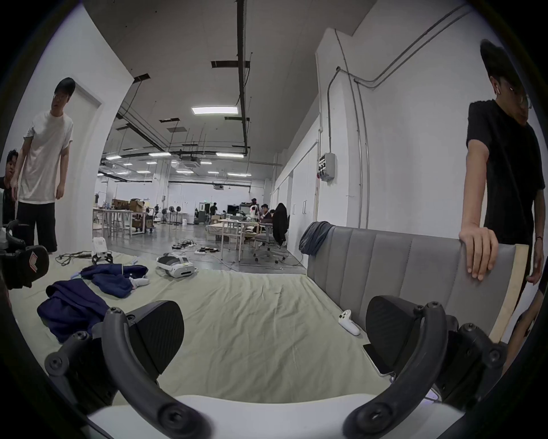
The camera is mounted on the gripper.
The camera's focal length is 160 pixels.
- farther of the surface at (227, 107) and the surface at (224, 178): the surface at (224, 178)
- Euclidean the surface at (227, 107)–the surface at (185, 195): 4.09 m
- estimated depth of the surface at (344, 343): 0.40 m
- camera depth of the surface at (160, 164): 5.73 m
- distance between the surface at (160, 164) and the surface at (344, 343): 7.99 m
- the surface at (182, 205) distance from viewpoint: 5.91 m
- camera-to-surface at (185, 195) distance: 5.92 m
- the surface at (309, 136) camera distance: 3.28 m
